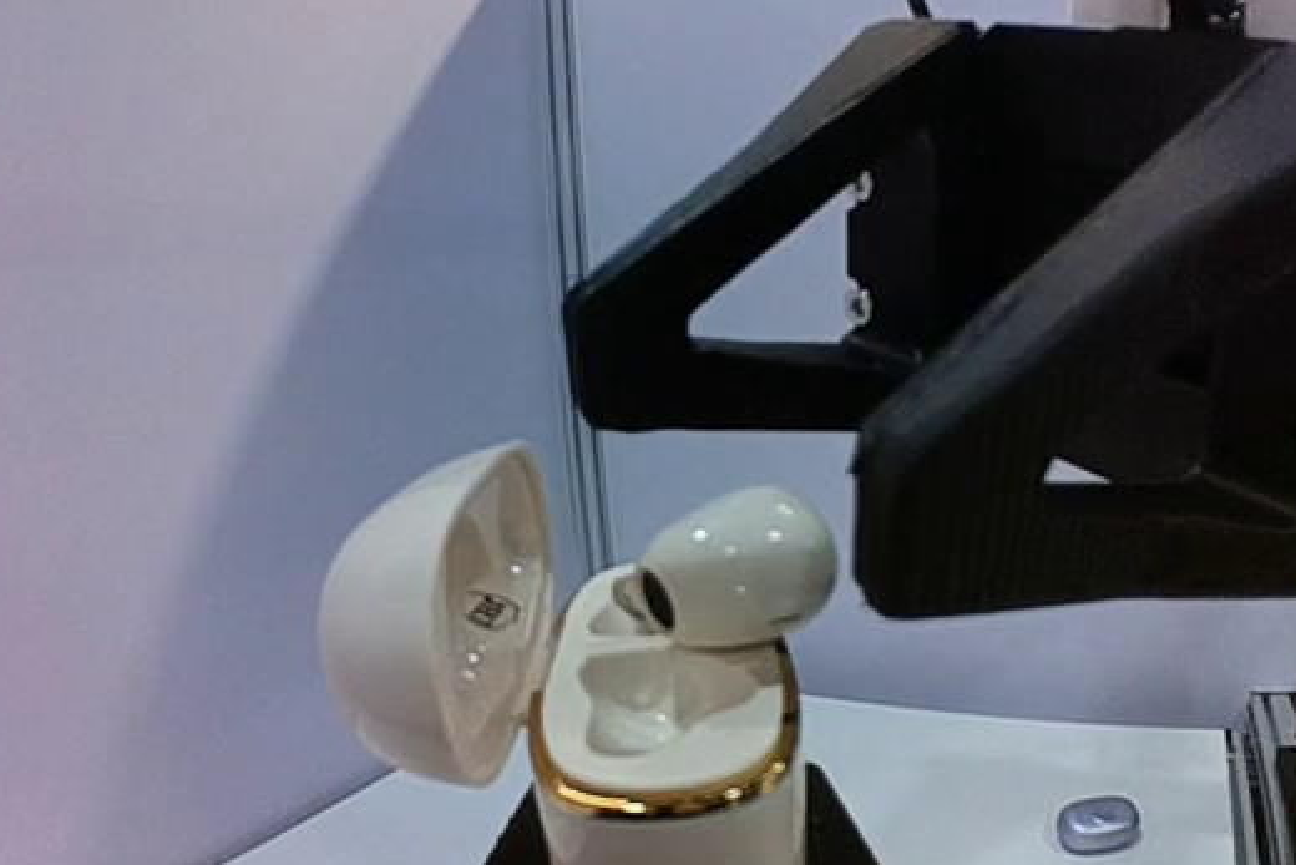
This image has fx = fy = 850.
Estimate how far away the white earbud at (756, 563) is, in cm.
8.2
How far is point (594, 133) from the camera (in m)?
0.965
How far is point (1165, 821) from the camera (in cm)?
50.8
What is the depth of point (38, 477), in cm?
45.5
